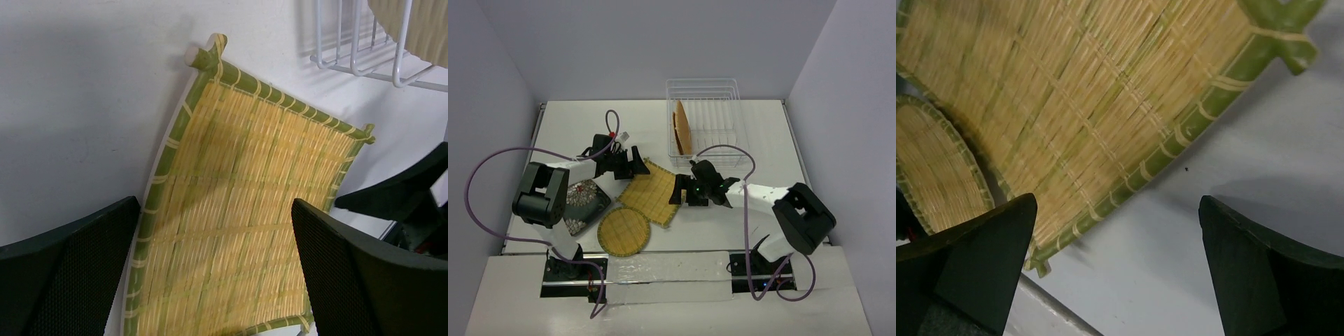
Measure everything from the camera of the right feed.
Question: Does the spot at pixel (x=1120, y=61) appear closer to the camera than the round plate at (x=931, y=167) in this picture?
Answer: Yes.

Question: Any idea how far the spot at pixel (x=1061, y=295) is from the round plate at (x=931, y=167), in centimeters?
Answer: 18.1 cm or so.

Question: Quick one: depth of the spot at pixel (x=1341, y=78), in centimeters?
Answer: Its depth is about 10.0 cm.

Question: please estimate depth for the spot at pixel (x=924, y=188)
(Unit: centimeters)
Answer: Around 32.5 cm.

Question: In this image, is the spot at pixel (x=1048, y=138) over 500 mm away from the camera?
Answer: No.

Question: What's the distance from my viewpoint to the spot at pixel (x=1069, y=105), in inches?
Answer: It's roughly 6.7 in from the lens.

